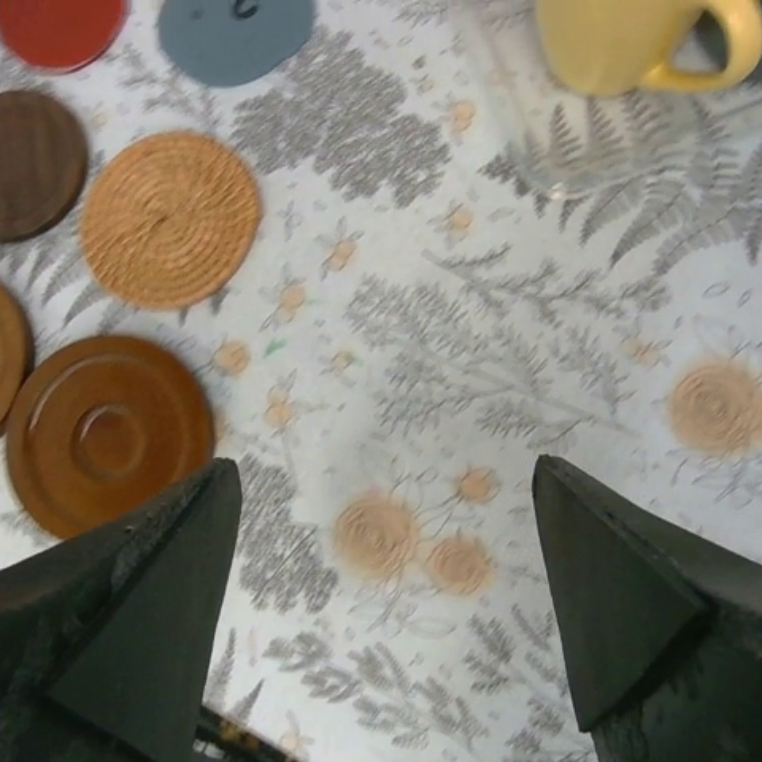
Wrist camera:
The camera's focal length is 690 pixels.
<question>How far forward must the end effector still travel before its fingertips draw even with the yellow mug?</question>
<answer>9 inches</answer>
<question>What's the depth to the dark brown coaster at column 15, row 150?</question>
<answer>15 inches</answer>
<question>Does the end effector have to travel left to line up with the dark brown coaster at column 15, row 150? Reply YES or NO.</question>
<answer>YES</answer>
<question>How big is the sideways gap from the hand to the yellow mug, and which way?</question>
<answer>Right 4 inches</answer>
